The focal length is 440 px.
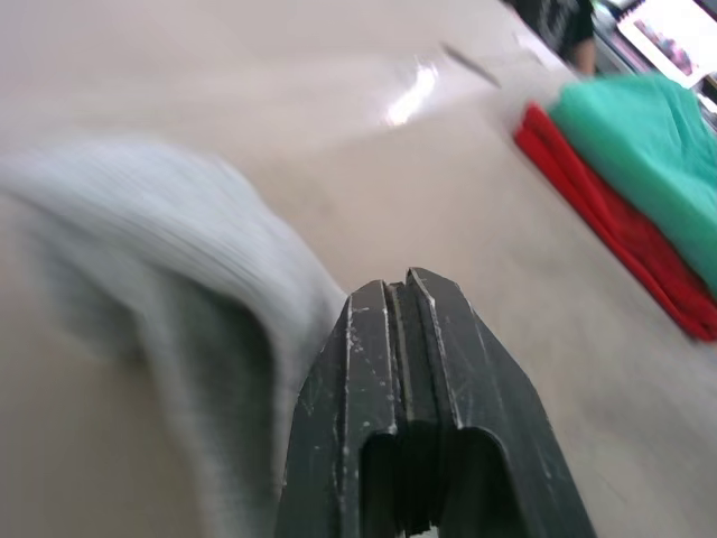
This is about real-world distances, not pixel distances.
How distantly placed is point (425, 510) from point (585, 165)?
1.072 feet

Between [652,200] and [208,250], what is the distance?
1.096ft

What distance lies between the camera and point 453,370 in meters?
0.061

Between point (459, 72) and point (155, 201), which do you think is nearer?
point (155, 201)

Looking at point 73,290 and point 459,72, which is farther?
point 459,72

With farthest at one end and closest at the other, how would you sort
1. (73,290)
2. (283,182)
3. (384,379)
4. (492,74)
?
(492,74) → (283,182) → (73,290) → (384,379)

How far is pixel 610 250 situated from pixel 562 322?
0.114 meters

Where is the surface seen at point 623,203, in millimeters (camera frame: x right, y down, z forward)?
(194, -47, 320)

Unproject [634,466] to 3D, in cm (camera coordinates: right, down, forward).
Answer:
(11.6, 8.4, 18.2)

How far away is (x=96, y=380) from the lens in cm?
9.0

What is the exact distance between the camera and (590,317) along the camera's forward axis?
9.31 inches

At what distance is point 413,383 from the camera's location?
61 millimetres

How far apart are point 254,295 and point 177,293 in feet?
0.050

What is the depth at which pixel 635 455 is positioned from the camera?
18.7cm

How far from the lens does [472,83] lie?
1.177ft

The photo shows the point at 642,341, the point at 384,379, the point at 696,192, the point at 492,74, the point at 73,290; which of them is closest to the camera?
the point at 384,379

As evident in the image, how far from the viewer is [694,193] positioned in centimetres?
31.0

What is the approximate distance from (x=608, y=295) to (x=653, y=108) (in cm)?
20.6

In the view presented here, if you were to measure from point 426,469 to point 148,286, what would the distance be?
56mm

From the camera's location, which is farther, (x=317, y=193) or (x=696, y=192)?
(x=696, y=192)

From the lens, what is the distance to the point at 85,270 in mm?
82

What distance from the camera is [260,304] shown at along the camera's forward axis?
0.076 metres

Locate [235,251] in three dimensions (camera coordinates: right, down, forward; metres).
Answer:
(-0.021, -0.003, 0.076)
